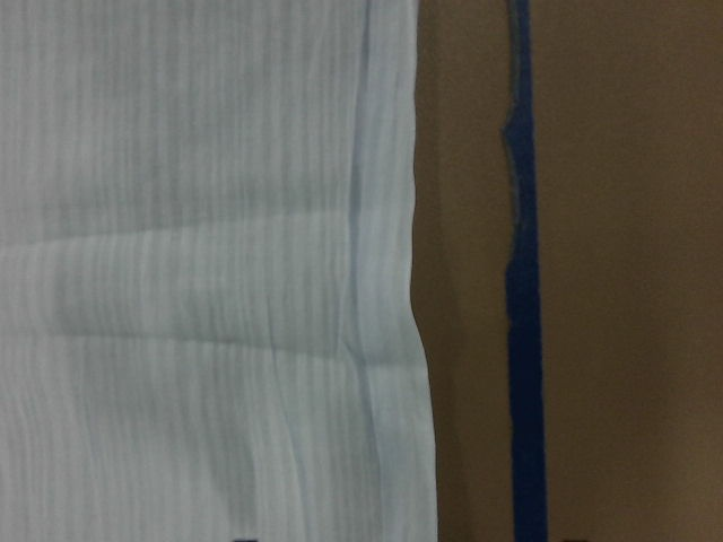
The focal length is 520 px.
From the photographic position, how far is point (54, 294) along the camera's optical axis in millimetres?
154

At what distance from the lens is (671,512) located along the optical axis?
156 millimetres

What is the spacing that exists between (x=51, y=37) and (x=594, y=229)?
17.0cm

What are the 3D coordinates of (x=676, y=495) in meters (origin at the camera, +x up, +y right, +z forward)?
(-0.068, 0.094, 0.156)

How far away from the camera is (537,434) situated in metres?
0.156

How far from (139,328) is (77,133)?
0.197 ft

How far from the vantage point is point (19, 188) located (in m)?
0.155

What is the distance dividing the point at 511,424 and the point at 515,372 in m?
0.016

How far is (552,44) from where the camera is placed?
0.499 ft

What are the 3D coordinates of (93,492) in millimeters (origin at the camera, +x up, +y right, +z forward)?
(-68, -82, 158)

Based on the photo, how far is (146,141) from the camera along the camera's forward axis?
15.3 cm

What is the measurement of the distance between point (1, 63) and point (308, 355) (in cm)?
12.6

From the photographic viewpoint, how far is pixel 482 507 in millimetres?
158

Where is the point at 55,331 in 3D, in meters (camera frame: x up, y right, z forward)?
(-0.018, -0.091, 0.155)

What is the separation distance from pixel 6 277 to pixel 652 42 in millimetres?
202

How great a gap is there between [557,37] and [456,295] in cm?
8.1

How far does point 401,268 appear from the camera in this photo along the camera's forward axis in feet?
0.499

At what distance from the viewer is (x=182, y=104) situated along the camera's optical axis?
15.2 centimetres
